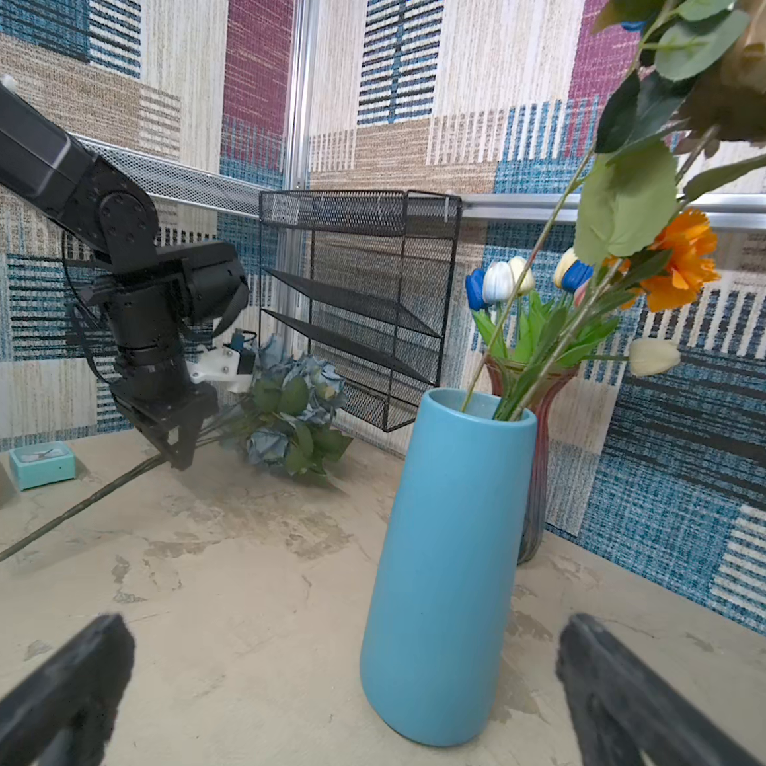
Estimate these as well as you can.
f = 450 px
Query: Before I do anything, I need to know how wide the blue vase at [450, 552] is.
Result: About 8.4 cm across.
